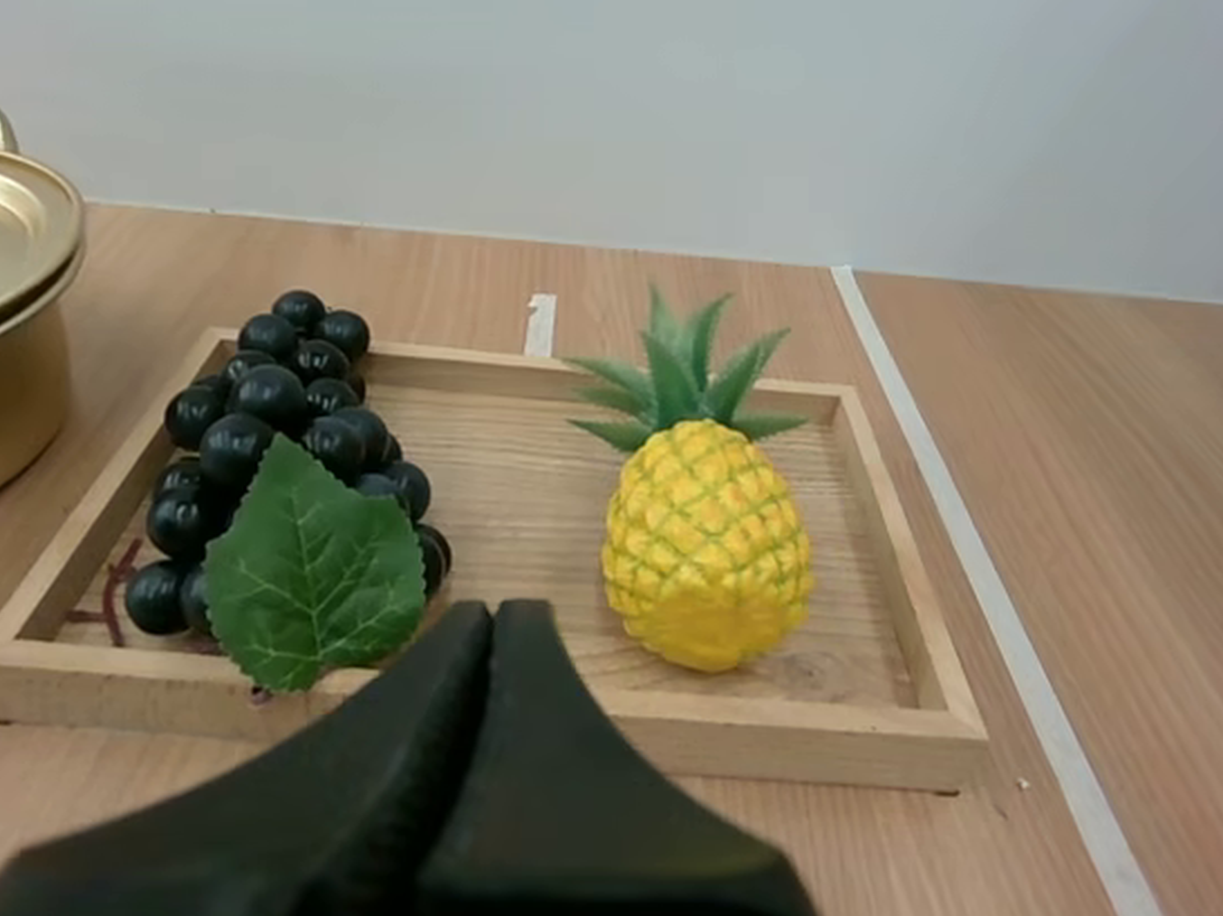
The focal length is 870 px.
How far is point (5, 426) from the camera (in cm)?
28.0
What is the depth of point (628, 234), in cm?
48.0
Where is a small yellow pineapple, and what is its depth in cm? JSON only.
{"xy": [702, 534], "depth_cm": 21.9}
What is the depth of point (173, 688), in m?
0.218
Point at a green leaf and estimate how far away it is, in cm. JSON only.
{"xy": [312, 565], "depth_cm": 21.7}
